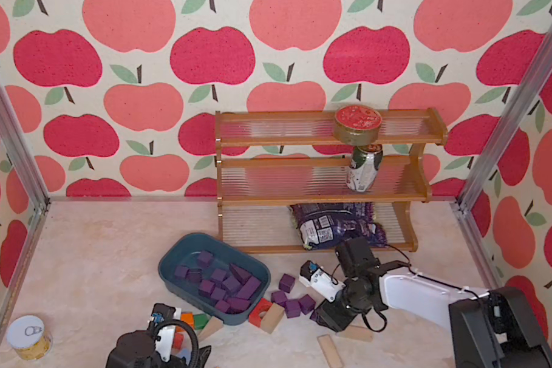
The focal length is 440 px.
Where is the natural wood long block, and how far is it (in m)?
(326, 344), 0.949 m
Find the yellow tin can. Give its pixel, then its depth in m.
(27, 334), 0.910 m
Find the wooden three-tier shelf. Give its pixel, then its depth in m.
(286, 180), 1.216 m
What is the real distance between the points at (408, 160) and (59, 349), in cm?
92.7
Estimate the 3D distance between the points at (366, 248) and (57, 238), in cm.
77.6
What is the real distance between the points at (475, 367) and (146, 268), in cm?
76.1
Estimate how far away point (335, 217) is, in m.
1.090
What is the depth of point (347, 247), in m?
0.834
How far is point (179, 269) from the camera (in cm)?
107.2
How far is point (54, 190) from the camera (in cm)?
125.8
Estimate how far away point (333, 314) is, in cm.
88.9
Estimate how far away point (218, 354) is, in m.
0.947
